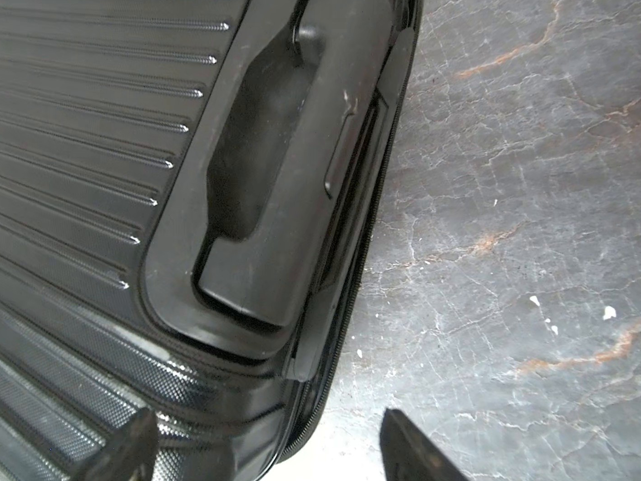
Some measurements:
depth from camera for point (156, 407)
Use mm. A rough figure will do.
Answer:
115
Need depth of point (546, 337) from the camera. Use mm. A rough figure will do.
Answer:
285
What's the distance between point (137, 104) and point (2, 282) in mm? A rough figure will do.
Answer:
114
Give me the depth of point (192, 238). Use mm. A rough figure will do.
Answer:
123
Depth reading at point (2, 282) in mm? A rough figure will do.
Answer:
137
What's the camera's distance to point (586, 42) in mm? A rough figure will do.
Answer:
334
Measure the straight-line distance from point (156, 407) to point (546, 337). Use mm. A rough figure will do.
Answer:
304
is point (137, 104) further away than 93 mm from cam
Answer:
yep
